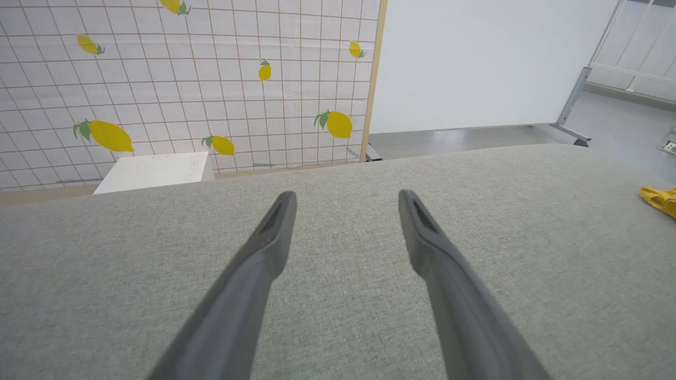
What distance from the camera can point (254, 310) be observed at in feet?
0.223

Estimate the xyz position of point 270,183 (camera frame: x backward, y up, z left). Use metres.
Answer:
(-0.251, -0.003, 0.065)

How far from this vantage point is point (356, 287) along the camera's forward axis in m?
0.154

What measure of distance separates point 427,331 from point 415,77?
94.8 cm

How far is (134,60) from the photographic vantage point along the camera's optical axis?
21.18 inches

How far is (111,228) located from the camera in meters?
0.186

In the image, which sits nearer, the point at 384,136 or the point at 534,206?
the point at 534,206

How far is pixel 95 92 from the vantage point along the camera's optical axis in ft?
1.793

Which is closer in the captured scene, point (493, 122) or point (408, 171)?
point (408, 171)

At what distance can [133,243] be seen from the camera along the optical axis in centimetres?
17.4

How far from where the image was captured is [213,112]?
64.6 cm

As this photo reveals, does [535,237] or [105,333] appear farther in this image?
[535,237]

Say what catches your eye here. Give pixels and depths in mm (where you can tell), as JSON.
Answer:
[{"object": "lemon-patterned tiled wall", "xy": [185, 78], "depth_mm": 586}, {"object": "garment", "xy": [660, 200]}, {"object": "white panel", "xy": [475, 64], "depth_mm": 967}, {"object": "white box", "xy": [153, 171], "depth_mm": 612}]

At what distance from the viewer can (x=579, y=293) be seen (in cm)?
16.1

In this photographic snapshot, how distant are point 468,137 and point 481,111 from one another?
0.134 metres

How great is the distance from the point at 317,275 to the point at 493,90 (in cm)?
120.7

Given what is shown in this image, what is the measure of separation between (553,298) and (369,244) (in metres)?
0.121

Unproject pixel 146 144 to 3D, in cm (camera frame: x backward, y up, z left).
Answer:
(-64.5, 9.1, 48.7)
